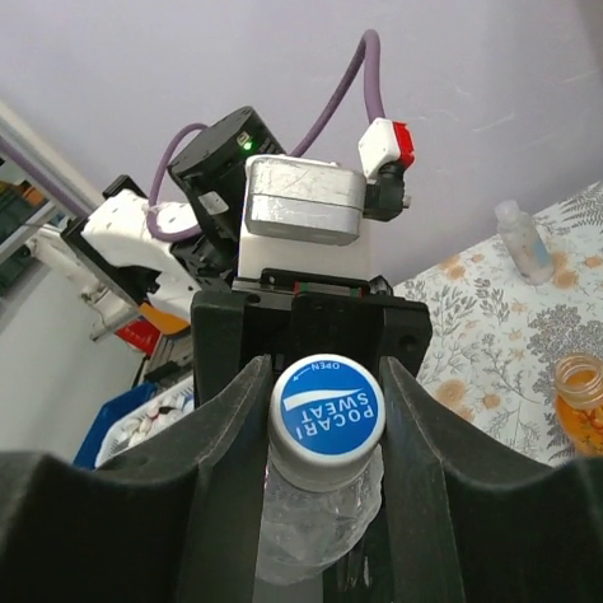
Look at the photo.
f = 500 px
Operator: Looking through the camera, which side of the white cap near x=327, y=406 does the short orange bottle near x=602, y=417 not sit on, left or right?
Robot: Left
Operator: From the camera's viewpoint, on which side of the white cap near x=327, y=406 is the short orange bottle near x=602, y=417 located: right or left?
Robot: Right
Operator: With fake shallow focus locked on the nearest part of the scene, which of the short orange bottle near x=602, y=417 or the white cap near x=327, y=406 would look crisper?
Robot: The white cap
